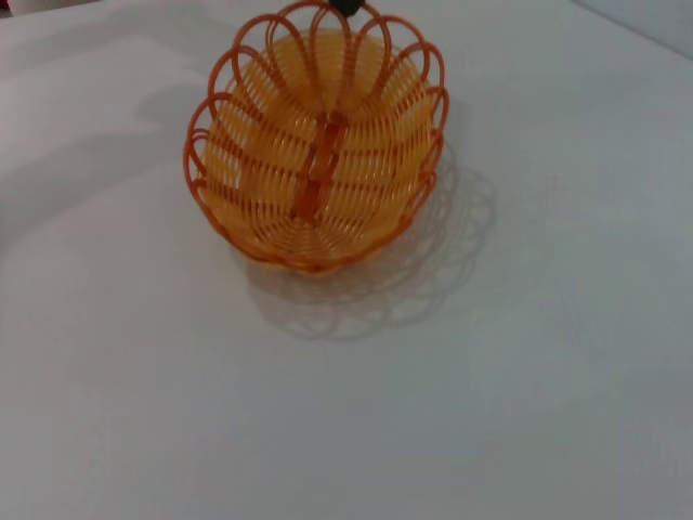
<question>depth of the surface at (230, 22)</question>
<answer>61.4 cm.</answer>
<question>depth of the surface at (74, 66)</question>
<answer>54.9 cm.</answer>
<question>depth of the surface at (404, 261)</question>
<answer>33.7 cm.</answer>
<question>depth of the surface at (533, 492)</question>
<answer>23.6 cm.</answer>
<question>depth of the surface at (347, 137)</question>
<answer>40.8 cm.</answer>
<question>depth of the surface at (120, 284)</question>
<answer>33.4 cm.</answer>
